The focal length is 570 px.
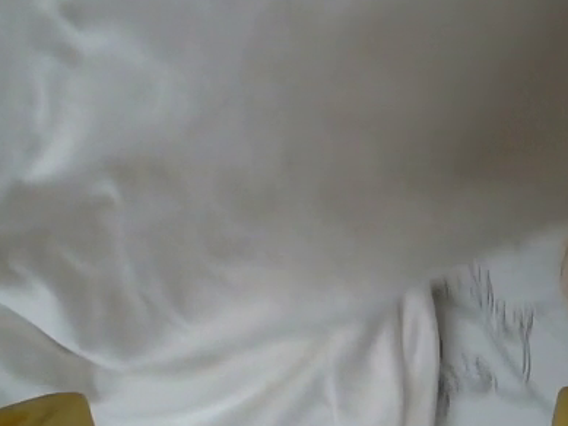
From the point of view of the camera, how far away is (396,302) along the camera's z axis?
0.577ft

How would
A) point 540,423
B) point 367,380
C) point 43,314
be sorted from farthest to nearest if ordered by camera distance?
point 43,314 > point 367,380 > point 540,423

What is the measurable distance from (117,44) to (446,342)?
0.189m

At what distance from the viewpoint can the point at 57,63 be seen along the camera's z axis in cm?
28.4

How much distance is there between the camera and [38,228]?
26.2 centimetres

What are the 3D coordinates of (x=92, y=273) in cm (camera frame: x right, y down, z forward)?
(-7.4, 2.3, 22.6)

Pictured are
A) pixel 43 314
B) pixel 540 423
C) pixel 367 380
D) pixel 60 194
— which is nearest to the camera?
pixel 540 423

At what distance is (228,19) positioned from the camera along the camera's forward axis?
217mm

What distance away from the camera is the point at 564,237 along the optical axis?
0.484ft

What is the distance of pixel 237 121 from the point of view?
20.5cm

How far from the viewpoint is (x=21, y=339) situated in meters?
0.246

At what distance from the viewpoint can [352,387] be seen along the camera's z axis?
0.187m

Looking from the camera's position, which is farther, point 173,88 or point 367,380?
point 173,88

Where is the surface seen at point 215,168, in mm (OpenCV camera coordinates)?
(-24, -16, 204)

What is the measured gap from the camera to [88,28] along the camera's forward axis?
0.269m

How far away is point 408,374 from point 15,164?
0.236 m

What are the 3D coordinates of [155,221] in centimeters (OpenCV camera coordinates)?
(-4.8, 0.3, 21.7)

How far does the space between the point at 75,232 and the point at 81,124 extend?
57 mm

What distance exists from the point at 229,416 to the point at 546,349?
0.121 metres

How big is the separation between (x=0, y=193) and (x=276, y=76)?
195 millimetres

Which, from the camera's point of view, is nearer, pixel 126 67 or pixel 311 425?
pixel 311 425

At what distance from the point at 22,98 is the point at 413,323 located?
0.238 metres
